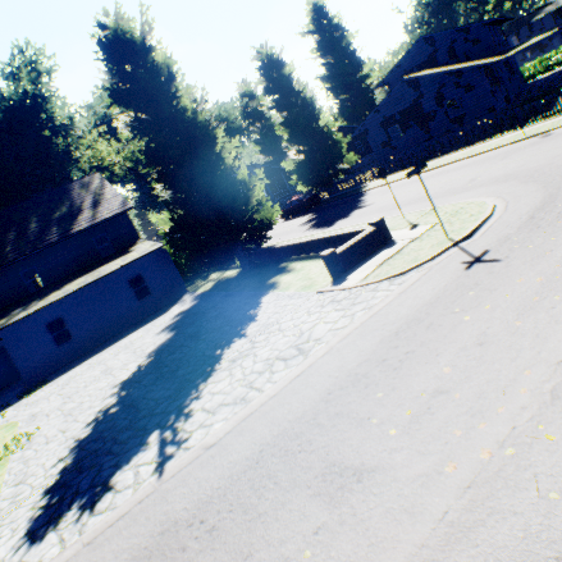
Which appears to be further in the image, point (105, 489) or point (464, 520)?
point (105, 489)

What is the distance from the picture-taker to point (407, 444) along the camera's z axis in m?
5.81

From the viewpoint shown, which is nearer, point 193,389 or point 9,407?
point 193,389

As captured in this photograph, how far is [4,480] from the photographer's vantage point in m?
11.3

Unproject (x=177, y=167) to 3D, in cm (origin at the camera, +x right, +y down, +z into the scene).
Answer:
(-559, -616, 2108)

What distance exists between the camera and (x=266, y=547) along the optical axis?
536 centimetres

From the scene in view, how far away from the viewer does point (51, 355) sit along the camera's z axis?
22782 millimetres

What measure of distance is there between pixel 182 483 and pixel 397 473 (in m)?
3.78

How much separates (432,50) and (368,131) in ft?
39.6

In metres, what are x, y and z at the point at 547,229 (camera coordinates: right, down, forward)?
(6.18, -1.26, 9.89)

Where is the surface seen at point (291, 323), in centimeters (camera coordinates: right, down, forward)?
(26, 114, 1203)

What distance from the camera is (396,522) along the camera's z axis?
488 centimetres

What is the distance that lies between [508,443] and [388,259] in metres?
8.37

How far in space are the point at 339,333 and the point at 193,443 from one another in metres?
3.94

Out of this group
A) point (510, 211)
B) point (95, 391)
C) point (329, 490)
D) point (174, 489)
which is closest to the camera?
point (329, 490)

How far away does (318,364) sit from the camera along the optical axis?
29.5ft

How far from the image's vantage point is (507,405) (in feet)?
18.5

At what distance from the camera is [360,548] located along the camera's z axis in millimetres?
4794

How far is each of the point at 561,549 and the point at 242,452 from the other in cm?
461

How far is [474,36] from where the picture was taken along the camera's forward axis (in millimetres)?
37233

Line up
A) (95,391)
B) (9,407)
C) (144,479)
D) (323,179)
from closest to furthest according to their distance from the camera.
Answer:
(144,479), (95,391), (9,407), (323,179)

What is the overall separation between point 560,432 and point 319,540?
2.94 metres

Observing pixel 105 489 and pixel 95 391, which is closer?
pixel 105 489
